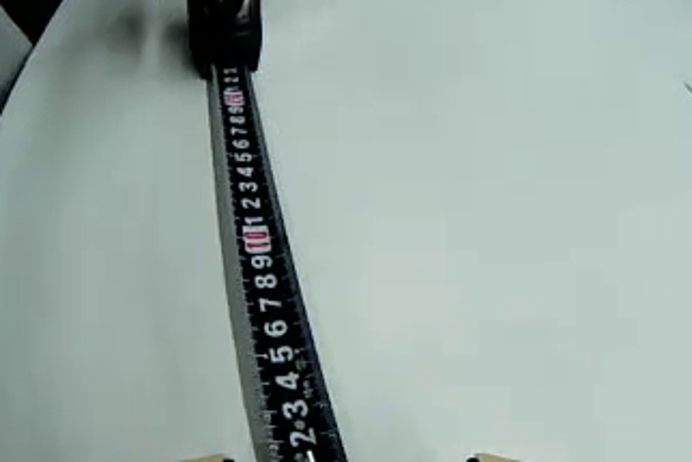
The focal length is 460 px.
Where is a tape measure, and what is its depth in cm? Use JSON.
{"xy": [304, 460], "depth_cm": 12.8}
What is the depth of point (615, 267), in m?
0.198
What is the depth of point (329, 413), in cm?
13.7
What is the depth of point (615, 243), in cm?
20.7
